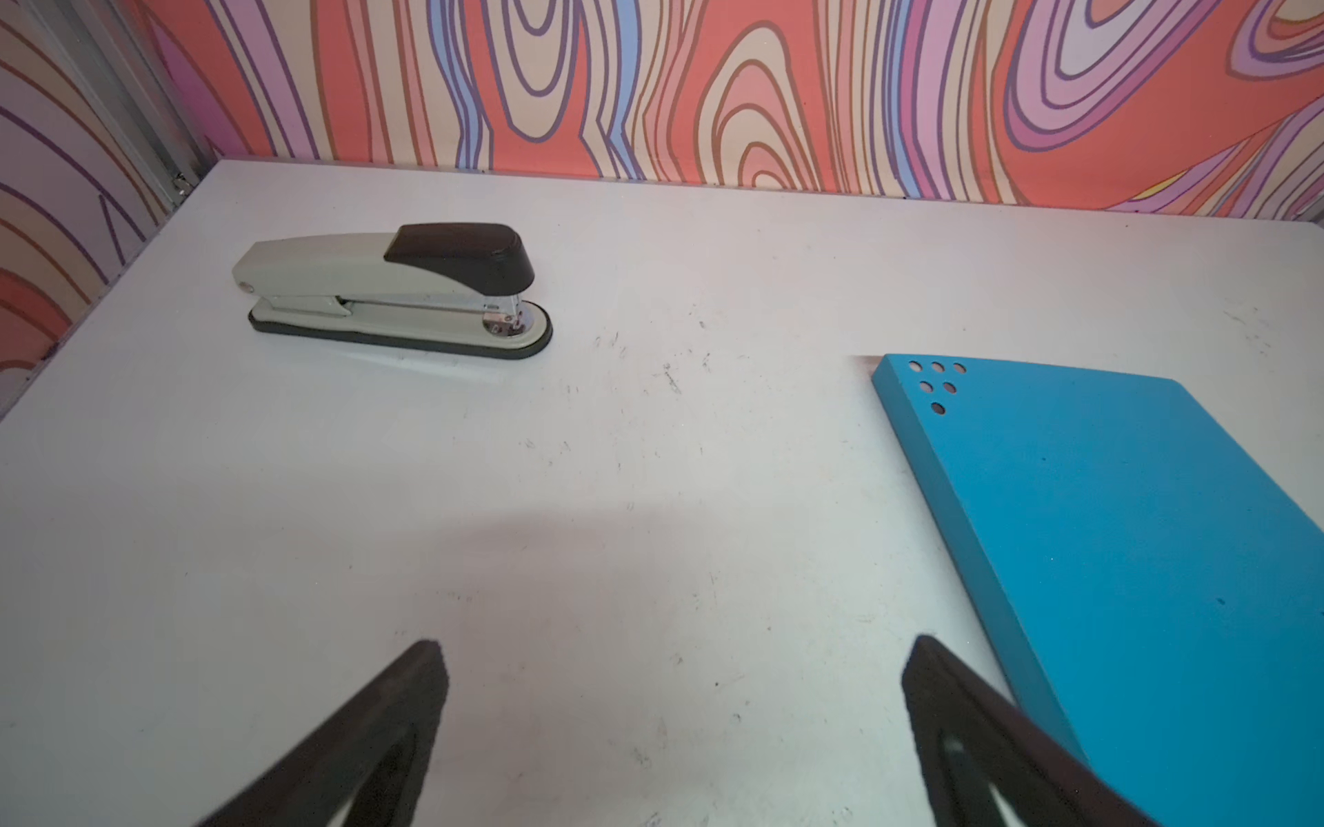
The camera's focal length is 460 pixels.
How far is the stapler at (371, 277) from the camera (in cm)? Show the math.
Physical size ≈ 14.3 cm
Edge pixels: (235, 264), (520, 293)
Apparent size = sqrt((520 - 235)^2 + (293 - 264)^2) = 286 px
Depth = focal length * physical size / apparent size = 460 * 14.3 / 286 = 23.0 cm
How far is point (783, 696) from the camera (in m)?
0.181
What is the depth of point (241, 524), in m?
0.194
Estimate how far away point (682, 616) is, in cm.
19.4
